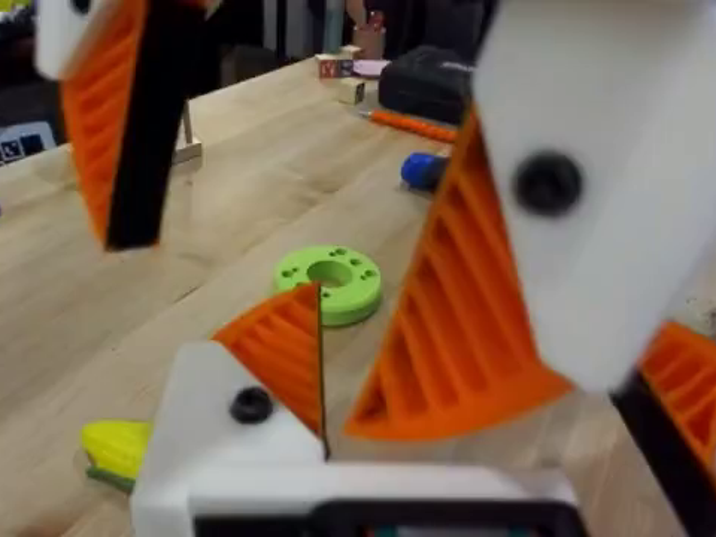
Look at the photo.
Taking the surface at (188, 437) as the reference, the surface at (29, 497) is farther away by 18.5 cm.
The range from the camera to the surface at (691, 164) is 8.5 cm.
The z-distance from the camera to the surface at (367, 61) is 100.9 cm.
Subtracting the depth of the surface at (311, 399) from that of the surface at (127, 322) gives 26.7 cm.
